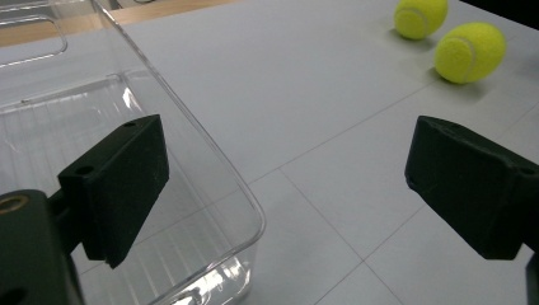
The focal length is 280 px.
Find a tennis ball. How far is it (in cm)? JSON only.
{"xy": [470, 48], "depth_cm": 29.2}
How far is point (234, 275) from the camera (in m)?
0.15
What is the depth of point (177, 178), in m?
0.20
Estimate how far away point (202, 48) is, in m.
0.33
